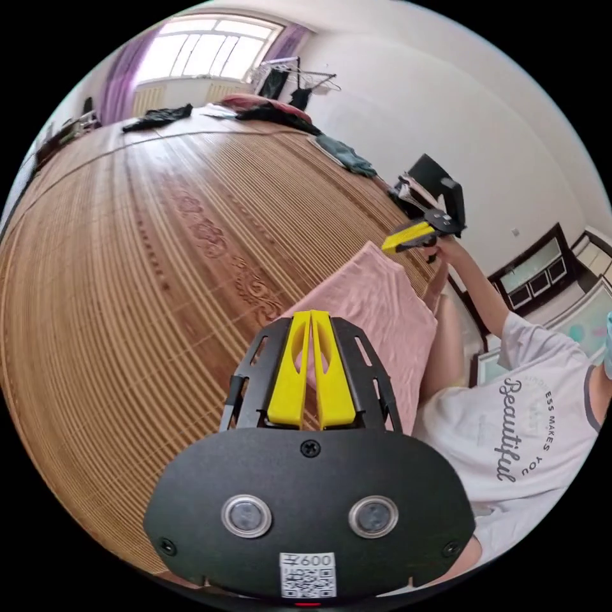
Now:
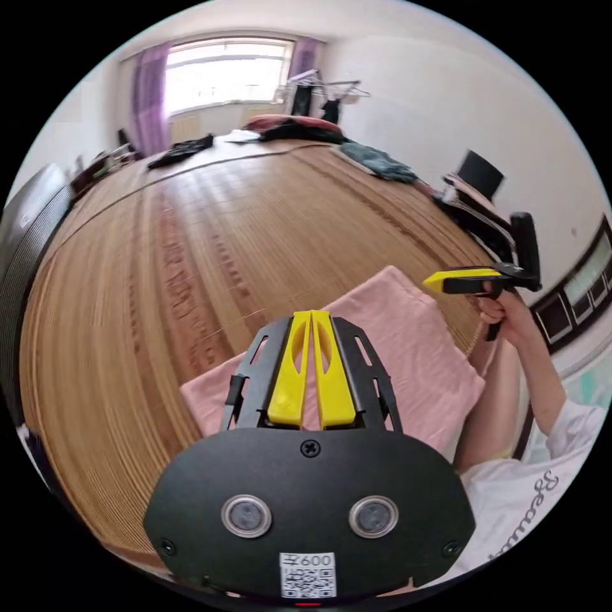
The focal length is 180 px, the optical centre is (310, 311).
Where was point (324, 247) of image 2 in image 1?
[316, 221]
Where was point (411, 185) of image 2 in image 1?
[371, 180]
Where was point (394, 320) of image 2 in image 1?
[370, 275]
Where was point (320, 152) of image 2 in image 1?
[298, 139]
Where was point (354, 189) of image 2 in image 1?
[329, 177]
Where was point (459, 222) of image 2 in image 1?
[408, 214]
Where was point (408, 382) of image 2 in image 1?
[385, 315]
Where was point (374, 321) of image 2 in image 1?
[359, 275]
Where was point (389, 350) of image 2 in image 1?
[371, 294]
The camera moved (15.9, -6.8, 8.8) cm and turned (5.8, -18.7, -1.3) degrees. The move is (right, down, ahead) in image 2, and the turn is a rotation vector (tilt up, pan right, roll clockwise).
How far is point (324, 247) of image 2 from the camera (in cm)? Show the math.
Same point in image 1: (316, 221)
Lens distortion: too large to triangulate
Depth by eye ≈ 41.6 cm
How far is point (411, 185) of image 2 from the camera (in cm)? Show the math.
Same point in image 1: (371, 180)
Lens distortion: too large to triangulate
Depth by eye ≈ 78.6 cm
